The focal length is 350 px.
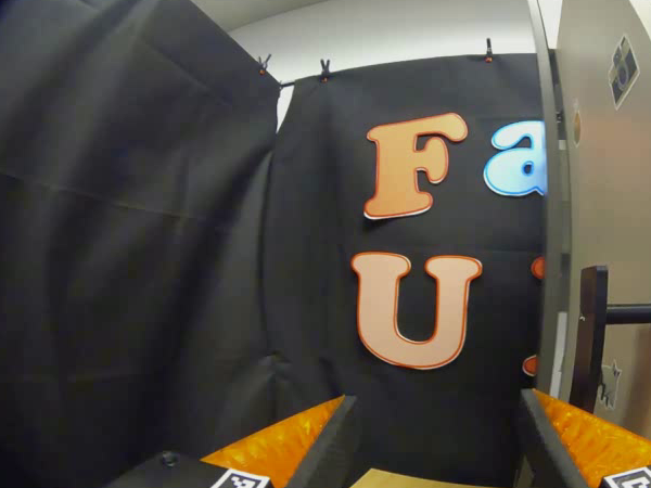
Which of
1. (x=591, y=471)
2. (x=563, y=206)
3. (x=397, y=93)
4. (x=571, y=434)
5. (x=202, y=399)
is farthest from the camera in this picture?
(x=397, y=93)

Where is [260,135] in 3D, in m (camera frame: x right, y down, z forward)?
(-0.215, -0.367, 1.011)

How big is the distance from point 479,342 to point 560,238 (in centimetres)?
56.8

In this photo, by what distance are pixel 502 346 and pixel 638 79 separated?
81.6cm

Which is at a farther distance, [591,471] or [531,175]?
[531,175]

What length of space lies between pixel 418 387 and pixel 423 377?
39mm

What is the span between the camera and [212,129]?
2.779 ft

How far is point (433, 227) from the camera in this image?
86.2cm

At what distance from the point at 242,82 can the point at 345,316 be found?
2.748 feet

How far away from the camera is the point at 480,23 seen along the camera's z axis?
3.272ft

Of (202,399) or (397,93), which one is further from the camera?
(397,93)

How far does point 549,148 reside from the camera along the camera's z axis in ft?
1.07

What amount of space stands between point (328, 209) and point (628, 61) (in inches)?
36.52

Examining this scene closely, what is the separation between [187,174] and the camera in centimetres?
77.8

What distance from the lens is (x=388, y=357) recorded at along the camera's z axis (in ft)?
2.89

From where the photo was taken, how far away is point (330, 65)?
1154 mm

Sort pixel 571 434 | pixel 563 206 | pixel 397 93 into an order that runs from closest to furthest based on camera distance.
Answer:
1. pixel 571 434
2. pixel 563 206
3. pixel 397 93

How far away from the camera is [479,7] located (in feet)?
3.32

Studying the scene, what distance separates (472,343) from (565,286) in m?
0.55

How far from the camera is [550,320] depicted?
0.29m

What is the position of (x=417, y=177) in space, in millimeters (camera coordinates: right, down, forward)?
(243, -207, 903)

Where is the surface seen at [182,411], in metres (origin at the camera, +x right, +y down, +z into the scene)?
(-0.373, 0.427, 0.685)

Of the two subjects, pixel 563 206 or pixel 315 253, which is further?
pixel 315 253
